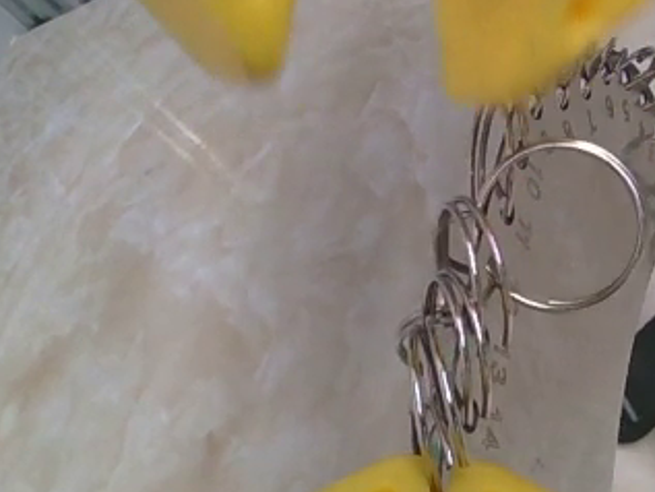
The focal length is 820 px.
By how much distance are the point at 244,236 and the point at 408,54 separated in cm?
11.1

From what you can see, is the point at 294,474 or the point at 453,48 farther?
the point at 294,474

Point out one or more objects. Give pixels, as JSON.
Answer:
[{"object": "keyring", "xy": [455, 327]}]

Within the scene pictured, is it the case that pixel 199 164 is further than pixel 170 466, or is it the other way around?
pixel 199 164

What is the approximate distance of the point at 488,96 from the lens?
0.10m

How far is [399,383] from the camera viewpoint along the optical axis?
0.27 m

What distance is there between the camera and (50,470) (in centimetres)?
34.7

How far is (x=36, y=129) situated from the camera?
56.4cm

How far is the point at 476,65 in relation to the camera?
100 mm

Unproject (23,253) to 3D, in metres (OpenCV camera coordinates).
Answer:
(-0.164, 0.003, 0.468)

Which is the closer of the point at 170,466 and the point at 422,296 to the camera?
the point at 422,296

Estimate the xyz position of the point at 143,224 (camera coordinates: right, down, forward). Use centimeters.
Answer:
(-8.9, -1.1, 41.4)

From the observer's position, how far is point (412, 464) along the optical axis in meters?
0.09

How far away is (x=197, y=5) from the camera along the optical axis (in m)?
0.07

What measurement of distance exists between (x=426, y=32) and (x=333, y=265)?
12.6 cm

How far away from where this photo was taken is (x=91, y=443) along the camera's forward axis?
1.119 ft

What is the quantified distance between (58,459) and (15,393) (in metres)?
0.06

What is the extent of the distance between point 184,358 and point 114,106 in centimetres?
23.1
